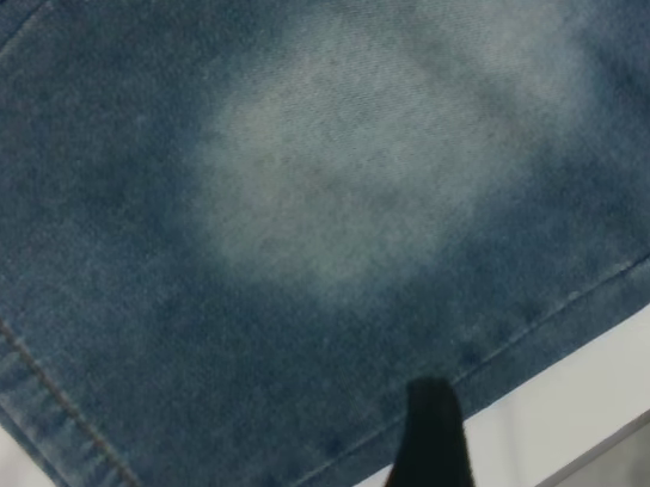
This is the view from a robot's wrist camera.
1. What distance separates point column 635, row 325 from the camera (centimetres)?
28.0 centimetres, roughly.
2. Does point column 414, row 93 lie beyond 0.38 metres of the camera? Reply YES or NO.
NO
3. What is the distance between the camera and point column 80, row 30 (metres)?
Estimated at 0.253 metres.
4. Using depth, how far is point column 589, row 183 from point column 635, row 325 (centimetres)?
Approximately 5.9 centimetres.
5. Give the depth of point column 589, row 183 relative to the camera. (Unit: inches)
It's about 10.6 inches away.
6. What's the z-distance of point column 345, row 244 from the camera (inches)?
Estimated at 10.4 inches.
